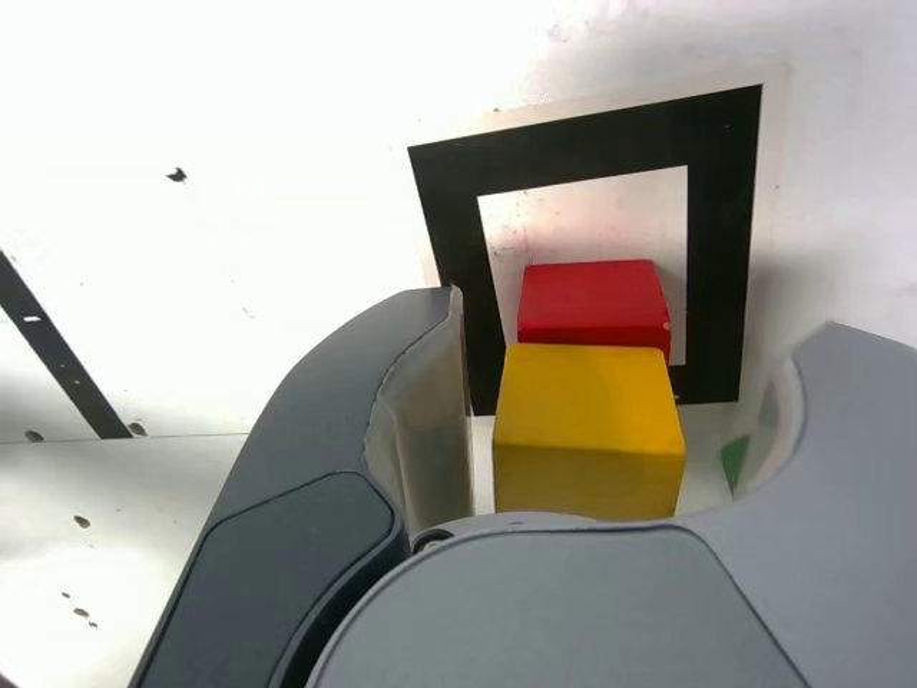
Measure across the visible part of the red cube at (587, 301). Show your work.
Real size ≈ 4.2 cm
Opposite edges: (522, 291), (669, 314)
Apparent size = √((669 − 522)² + (314 − 291)²) = 149 px
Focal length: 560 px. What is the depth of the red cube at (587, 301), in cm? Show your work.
Distance = focal length × real size / apparent size = 560 × 4.2 / 149 = 15.8 cm
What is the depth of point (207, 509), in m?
0.292
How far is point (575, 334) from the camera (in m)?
0.150
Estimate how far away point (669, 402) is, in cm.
12.7
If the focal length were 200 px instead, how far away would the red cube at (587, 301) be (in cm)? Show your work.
Distance = focal length × real size / apparent size = 200 × 4.2 / 149 = 5.6 cm
